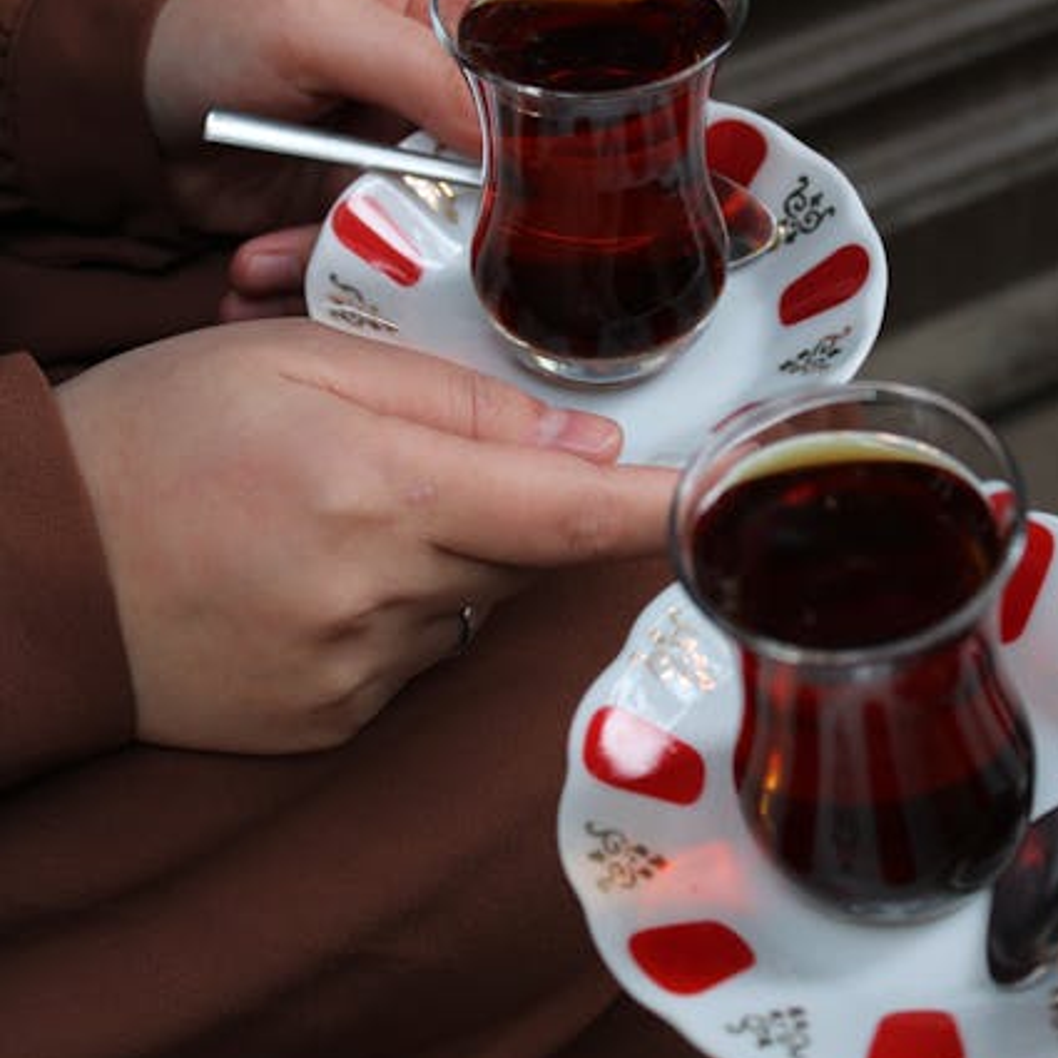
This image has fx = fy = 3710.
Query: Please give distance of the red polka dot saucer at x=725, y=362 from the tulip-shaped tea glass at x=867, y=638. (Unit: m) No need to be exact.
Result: 0.13 meters
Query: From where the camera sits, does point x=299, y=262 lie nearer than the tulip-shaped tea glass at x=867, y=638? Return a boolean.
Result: false
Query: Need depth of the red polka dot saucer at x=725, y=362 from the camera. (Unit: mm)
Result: 711 millimeters
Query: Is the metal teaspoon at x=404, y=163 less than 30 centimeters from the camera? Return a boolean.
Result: false
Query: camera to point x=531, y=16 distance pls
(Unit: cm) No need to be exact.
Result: 71 centimeters
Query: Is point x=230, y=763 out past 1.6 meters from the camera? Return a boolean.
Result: false
